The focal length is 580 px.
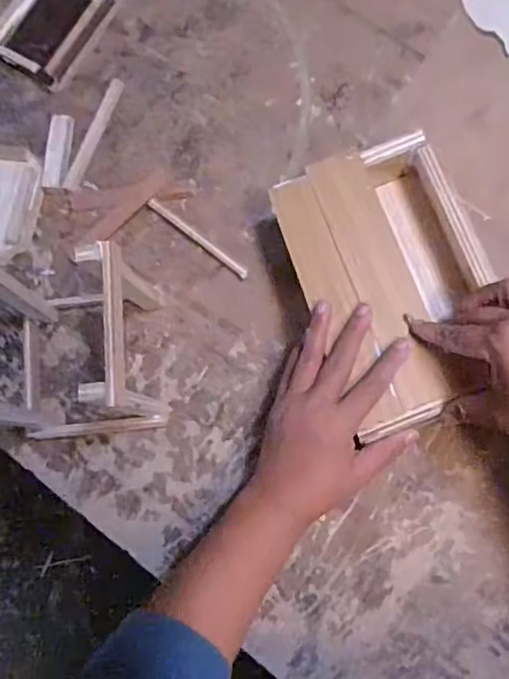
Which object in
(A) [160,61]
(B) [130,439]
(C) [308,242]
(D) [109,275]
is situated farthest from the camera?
(A) [160,61]

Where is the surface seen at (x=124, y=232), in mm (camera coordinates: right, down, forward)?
(-118, -96, 553)

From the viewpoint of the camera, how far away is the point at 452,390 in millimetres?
413

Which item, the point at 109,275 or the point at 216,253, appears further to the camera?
the point at 216,253

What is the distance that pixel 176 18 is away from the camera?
0.595m

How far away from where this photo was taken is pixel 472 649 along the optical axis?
425 mm

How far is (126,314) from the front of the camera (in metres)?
0.541

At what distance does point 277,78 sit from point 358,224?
0.634 feet

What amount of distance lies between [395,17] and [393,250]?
248 millimetres

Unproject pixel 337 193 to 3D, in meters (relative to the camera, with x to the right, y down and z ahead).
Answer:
(0.067, -0.115, 0.468)

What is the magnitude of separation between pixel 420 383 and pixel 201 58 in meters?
0.382

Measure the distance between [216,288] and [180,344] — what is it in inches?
2.35

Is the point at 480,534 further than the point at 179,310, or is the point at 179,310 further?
the point at 179,310

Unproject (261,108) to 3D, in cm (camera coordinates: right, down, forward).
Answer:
(0.8, -21.4, 56.2)

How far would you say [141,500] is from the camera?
50.0 cm

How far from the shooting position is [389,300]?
44.4 cm

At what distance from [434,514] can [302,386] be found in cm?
15.6

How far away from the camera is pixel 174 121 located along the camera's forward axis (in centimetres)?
57.2

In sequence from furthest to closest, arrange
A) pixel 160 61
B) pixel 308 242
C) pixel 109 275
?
pixel 160 61
pixel 308 242
pixel 109 275

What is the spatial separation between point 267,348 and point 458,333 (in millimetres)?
175

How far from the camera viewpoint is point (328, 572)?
458mm

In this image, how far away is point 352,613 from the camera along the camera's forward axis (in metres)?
0.448

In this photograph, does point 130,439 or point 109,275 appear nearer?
point 109,275
